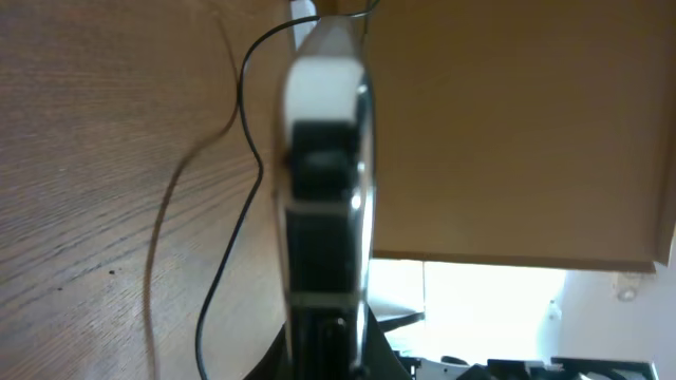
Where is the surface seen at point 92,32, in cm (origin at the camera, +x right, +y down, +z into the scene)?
(-14.0, -9.0, 19.3)

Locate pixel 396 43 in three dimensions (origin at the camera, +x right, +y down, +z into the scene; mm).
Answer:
(135, -342, 796)

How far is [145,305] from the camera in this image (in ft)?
0.735

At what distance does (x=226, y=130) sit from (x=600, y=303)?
3.019 metres

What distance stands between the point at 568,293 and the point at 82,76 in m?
3.030

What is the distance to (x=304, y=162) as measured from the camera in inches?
2.02

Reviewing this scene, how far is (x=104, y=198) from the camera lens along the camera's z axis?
197 mm

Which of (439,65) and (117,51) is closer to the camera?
(117,51)

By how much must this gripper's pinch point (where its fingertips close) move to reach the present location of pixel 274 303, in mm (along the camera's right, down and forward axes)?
(-80, 107, 333)

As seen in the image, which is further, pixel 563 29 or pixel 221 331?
pixel 563 29

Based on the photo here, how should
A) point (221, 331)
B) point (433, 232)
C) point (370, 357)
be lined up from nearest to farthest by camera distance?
point (370, 357), point (221, 331), point (433, 232)

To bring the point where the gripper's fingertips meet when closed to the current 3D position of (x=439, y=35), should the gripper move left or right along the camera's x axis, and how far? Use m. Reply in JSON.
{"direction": "right", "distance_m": 0.229}

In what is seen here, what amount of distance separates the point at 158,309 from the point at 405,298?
7.643 ft

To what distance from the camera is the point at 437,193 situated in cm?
90.9

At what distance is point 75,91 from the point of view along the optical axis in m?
0.182

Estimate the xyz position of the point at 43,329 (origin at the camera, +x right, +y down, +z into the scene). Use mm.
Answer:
(-141, 67, 163)

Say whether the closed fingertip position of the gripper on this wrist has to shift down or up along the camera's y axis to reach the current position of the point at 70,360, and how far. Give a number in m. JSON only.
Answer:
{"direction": "down", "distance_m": 0.054}

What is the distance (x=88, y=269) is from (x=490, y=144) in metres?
0.837

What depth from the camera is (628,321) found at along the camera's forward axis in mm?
2362

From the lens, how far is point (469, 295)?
2382 mm

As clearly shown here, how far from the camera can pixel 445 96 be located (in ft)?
2.675

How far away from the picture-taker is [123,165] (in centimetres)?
21.1

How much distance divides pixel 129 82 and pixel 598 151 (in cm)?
93.2

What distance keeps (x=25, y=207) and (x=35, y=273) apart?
3.2cm

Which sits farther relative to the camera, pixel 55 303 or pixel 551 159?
pixel 551 159

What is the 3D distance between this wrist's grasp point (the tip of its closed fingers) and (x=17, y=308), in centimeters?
15.6

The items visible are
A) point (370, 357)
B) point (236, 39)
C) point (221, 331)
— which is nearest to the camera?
point (370, 357)
